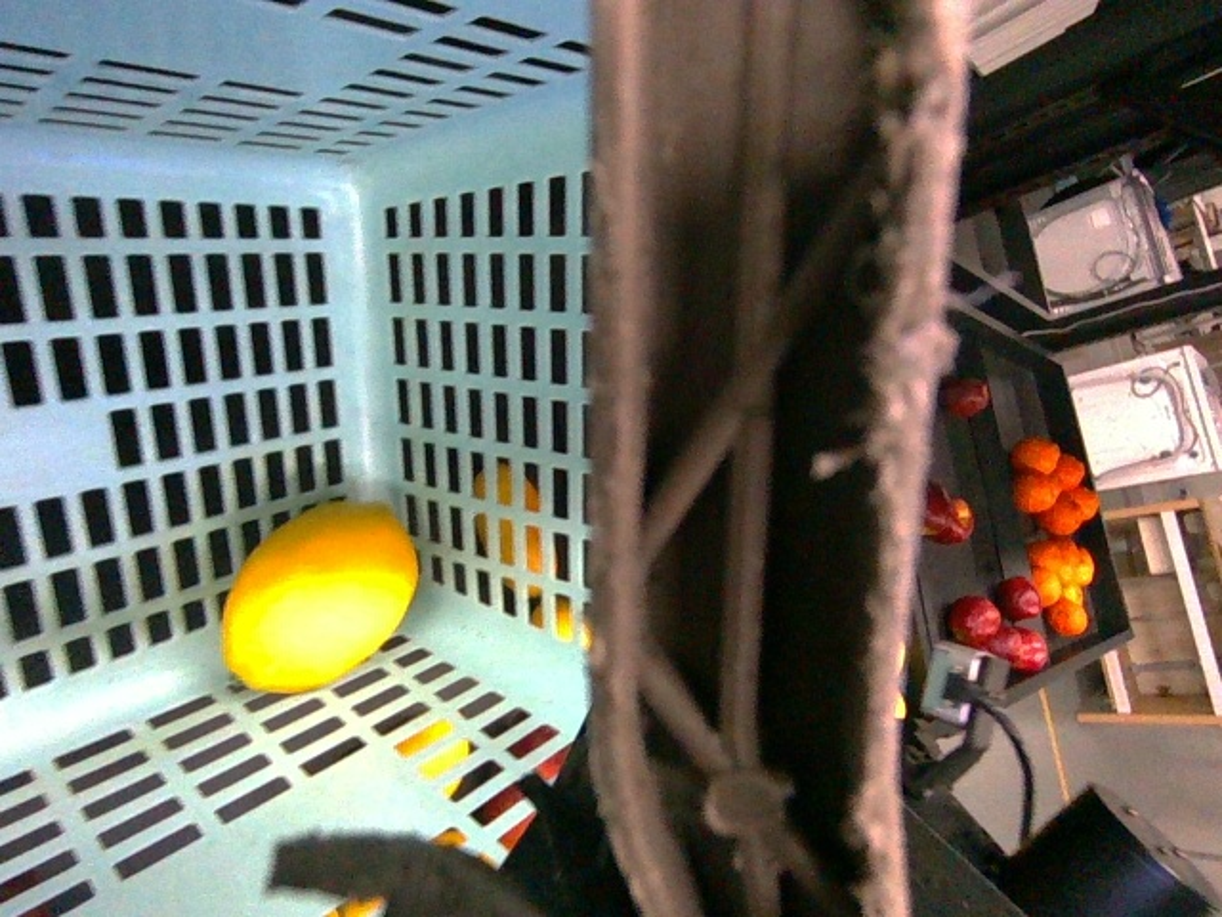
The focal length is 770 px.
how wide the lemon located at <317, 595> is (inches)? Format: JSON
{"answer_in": 3.3}
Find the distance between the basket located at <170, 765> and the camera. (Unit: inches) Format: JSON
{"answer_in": 10.5}
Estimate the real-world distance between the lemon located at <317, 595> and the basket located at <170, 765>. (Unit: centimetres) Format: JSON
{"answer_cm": 7.5}
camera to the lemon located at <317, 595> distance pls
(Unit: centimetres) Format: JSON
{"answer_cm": 29.0}
